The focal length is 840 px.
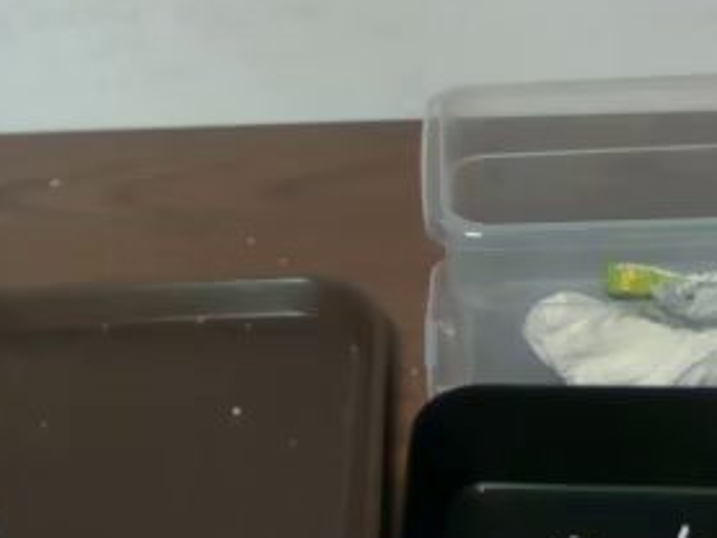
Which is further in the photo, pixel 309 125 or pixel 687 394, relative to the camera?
pixel 309 125

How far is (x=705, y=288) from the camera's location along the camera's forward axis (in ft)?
1.003

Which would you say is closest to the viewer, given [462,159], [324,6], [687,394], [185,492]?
[687,394]

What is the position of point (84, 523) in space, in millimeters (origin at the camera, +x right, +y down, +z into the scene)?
(-100, 94, 315)

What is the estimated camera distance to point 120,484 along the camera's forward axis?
0.329m

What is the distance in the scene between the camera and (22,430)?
0.361m

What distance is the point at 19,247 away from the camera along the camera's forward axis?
0.506 metres

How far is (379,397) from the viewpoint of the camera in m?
0.353

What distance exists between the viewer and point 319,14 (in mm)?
584

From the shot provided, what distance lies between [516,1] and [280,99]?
0.184 metres

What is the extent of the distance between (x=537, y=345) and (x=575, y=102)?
10.9cm

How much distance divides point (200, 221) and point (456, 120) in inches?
7.98

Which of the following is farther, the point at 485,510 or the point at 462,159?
the point at 462,159

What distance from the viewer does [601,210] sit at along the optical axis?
0.391m

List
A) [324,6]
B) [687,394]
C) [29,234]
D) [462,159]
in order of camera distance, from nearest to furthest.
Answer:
[687,394] < [462,159] < [29,234] < [324,6]

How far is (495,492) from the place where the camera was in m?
0.309

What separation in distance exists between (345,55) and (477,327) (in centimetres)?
29.4

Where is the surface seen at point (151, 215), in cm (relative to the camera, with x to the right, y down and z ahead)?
(-12.7, -3.3, 52.3)

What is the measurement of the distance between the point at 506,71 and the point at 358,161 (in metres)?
0.129

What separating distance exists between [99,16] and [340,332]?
0.343 metres

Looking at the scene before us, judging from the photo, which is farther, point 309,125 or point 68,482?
point 309,125

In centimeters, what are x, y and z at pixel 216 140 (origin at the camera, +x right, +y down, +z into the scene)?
(-10.2, -9.3, 61.0)

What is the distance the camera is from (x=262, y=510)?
312 mm
